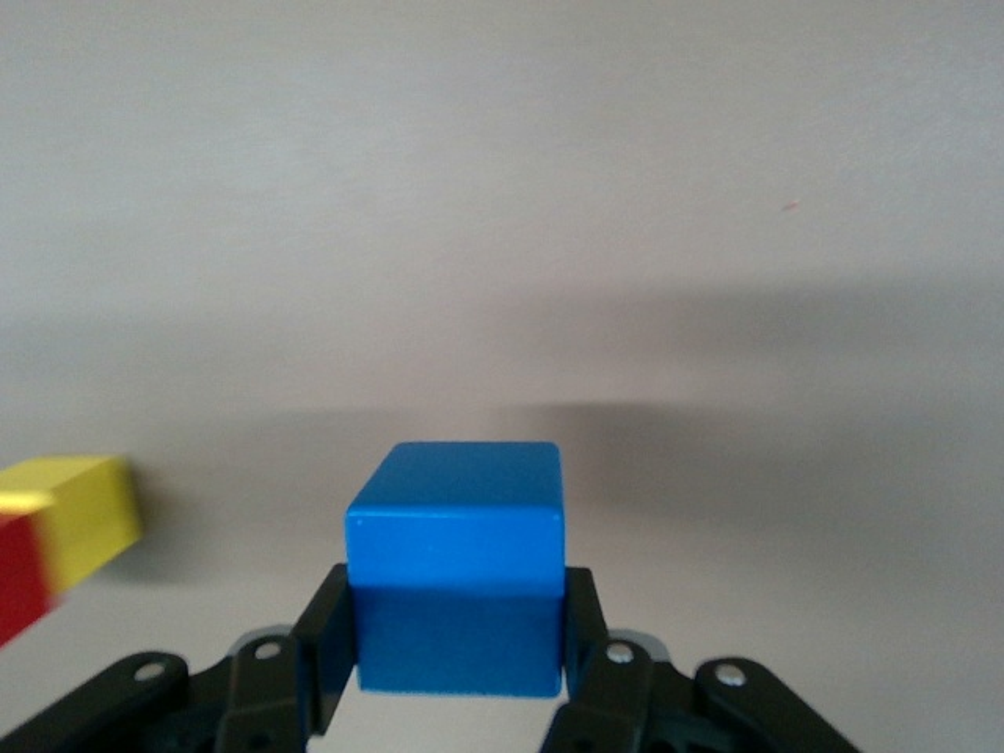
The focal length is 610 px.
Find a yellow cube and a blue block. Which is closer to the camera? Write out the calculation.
Yellow cube: pixel (85, 526), depth ~ 28.8 cm
Blue block: pixel (455, 579), depth ~ 13.8 cm
Compare the depths: 13.8 < 28.8
Closer: blue block
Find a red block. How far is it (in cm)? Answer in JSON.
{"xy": [18, 579], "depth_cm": 25.4}
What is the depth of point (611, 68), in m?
0.25
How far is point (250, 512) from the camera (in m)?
0.32
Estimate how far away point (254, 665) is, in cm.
11.1
